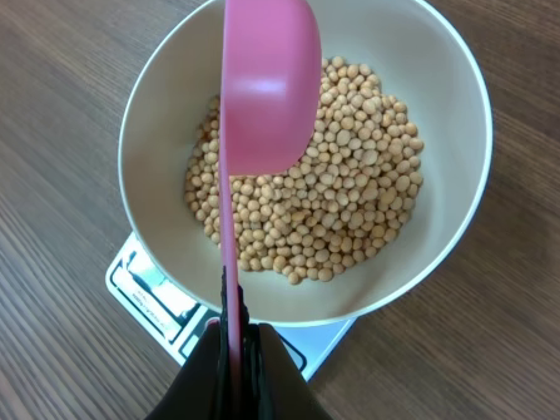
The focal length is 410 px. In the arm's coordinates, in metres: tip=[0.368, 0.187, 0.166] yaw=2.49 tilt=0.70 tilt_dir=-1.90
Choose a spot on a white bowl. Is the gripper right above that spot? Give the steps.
White bowl: at (383, 29)
Spot straight below the gripper: (240, 343)
Gap right in the picture ≈ 0.048 m
Gap up in the picture ≈ 0.137 m
Picture right, in the arm's axes = (cos(yaw), sin(yaw)) = (cos(2.49), sin(2.49)) = (-0.795, 0.606)
Picture up, in the arm's axes = (-sin(yaw), cos(yaw)) = (-0.606, -0.795)
Move = gap right * picture right + gap up * picture up = 0.048 * (-0.795, 0.606) + 0.137 * (-0.606, -0.795) = (-0.121, -0.080) m
New position = tip + move = (0.368, 0.187) + (-0.121, -0.080) = (0.247, 0.107) m
Distance to move = sqrt((-0.121)^2 + (-0.080)^2) = 0.145 m
Lined up (within 0.02 m)? 0.145 >= 0.02, so no
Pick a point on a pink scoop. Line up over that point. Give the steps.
Pink scoop: at (272, 38)
Spot straight below the gripper: (240, 343)
Gap right in the picture ≈ 0.009 m
Gap up in the picture ≈ 0.077 m
Picture right, in the arm's axes = (cos(yaw), sin(yaw)) = (cos(2.49), sin(2.49)) = (-0.795, 0.606)
Picture up, in the arm's axes = (-sin(yaw), cos(yaw)) = (-0.606, -0.795)
Move = gap right * picture right + gap up * picture up = 0.009 * (-0.795, 0.606) + 0.077 * (-0.606, -0.795) = (-0.054, -0.056) m
New position = tip + move = (0.368, 0.187) + (-0.054, -0.056) = (0.314, 0.131) m
Distance to move = sqrt((-0.054)^2 + (-0.056)^2) = 0.078 m
Lined up before the move (within 0.02 m)? 0.078 >= 0.02, so no
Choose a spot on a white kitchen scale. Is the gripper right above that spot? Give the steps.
White kitchen scale: at (172, 315)
Spot straight below the gripper: (240, 343)
Gap right in the picture ≈ -0.093 m
Gap up in the picture ≈ -0.005 m, ignoring height (the point only appears above the landing spot because of the viewpoint)
Picture right, in the arm's axes = (cos(yaw), sin(yaw)) = (cos(2.49), sin(2.49)) = (-0.795, 0.606)
Picture up, in the arm's axes = (-sin(yaw), cos(yaw)) = (-0.606, -0.795)
Move = gap right * picture right + gap up * picture up = -0.093 * (-0.795, 0.606) + (-0.005) * (-0.606, -0.795) = (0.077, -0.052) m
New position = tip + move = (0.368, 0.187) + (0.077, -0.052) = (0.445, 0.135) m
Distance to move = sqrt(0.077^2 + (-0.052)^2) = 0.093 m
Lined up (within 0.02 m)? 0.093 >= 0.02, so no
